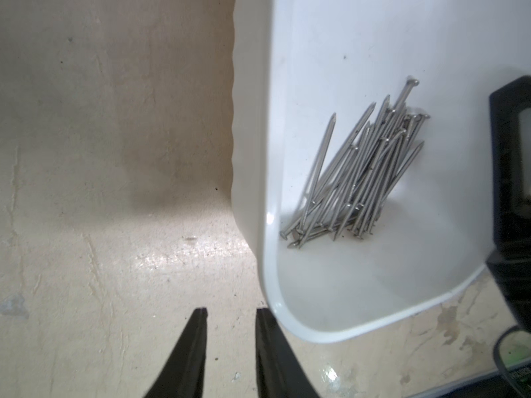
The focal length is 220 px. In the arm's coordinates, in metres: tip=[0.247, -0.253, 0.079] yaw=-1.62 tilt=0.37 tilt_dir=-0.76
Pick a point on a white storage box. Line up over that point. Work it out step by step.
White storage box: pixel (323, 68)
Spot straight below the gripper: (214, 252)
Gap right in the picture ≈ 0.074 m
Gap up in the picture ≈ 0.116 m
Picture right, in the arm's axes = (cos(yaw), sin(yaw)) = (cos(-1.62), sin(-1.62)) = (-0.049, -0.999)
Picture up, in the arm's axes = (-sin(yaw), cos(yaw)) = (0.999, -0.049)
Move = gap right × picture right + gap up × picture up = 0.074 × (-0.049, -0.999) + 0.116 × (0.999, -0.049) = (0.112, -0.080) m
Goal = tip + move = (0.247, -0.253) + (0.112, -0.080) = (0.359, -0.333) m
Length of the move = √(0.112² + (-0.080)²) = 0.138 m
Lined up already (within 0.02 m)? 0.138 ≥ 0.02, so no
